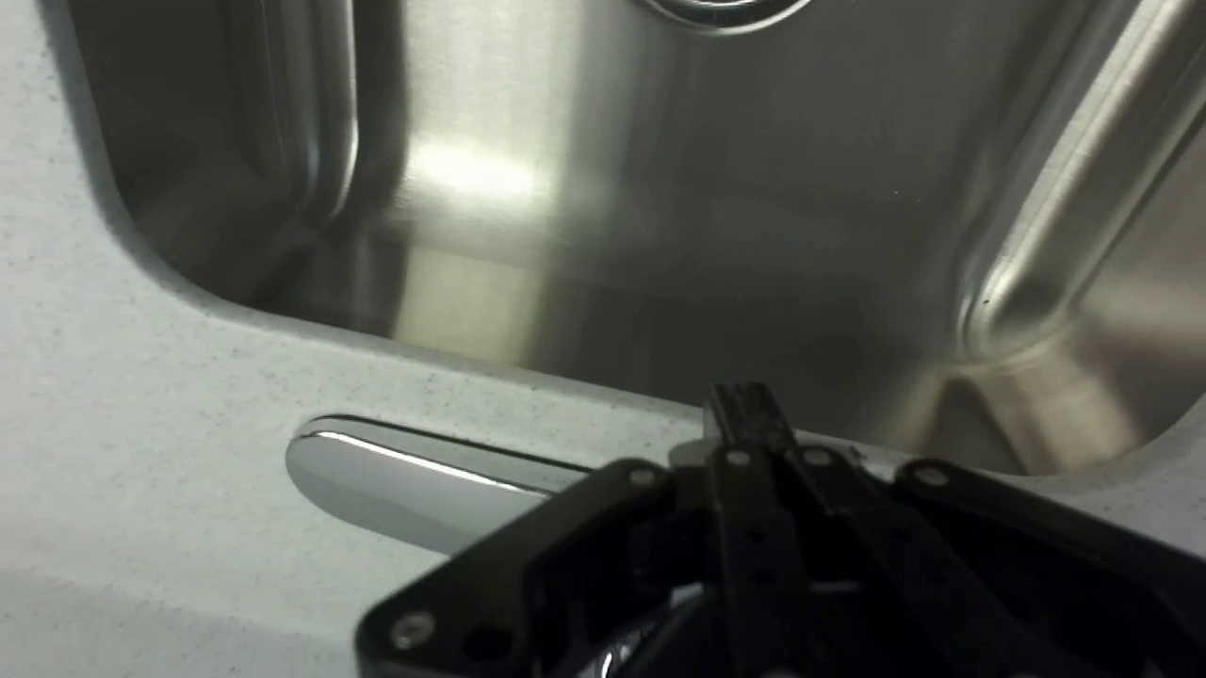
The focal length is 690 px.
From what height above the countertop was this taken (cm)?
19.7
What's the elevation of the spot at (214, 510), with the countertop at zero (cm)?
0.0
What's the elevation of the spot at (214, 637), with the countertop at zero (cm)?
1.6
